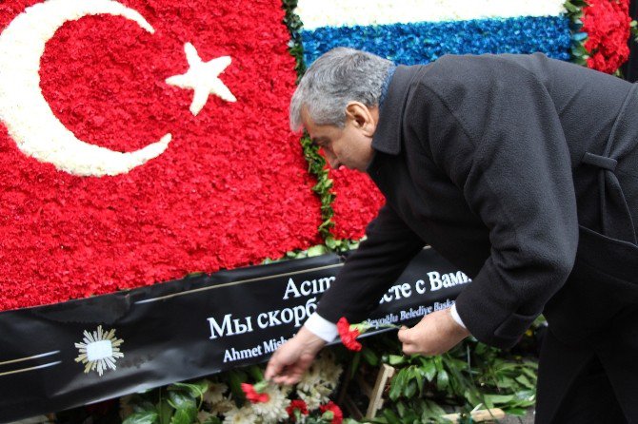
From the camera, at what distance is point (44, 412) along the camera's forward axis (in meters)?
2.76

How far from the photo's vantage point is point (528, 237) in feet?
4.68

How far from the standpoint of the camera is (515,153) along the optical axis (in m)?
1.42

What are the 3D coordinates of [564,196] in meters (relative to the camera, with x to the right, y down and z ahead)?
(0.54, -0.03, 1.46)

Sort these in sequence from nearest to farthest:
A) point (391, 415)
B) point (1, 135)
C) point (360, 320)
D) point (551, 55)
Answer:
point (360, 320), point (1, 135), point (391, 415), point (551, 55)

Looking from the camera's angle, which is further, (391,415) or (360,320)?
(391,415)

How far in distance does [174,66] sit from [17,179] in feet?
2.84

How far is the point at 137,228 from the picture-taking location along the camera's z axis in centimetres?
303

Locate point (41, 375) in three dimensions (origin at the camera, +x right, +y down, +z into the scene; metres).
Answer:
(-1.15, 0.68, 2.74)

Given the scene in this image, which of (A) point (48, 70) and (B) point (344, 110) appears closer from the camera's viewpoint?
(B) point (344, 110)

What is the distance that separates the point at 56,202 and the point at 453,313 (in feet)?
6.42

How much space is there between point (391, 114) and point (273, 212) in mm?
1699

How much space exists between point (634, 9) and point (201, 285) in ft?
11.8

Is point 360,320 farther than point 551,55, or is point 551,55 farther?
point 551,55

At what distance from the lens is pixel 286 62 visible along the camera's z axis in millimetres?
3330

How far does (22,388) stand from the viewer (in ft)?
8.89

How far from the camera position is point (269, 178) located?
330 cm

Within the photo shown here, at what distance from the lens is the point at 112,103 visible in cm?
299

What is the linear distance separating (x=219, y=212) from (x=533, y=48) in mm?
2128

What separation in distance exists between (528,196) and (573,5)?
308cm

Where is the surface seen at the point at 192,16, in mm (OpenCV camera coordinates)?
(-599, -928, 3141)

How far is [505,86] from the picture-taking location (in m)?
1.49

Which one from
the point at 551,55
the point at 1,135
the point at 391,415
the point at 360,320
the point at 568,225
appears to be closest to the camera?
the point at 568,225
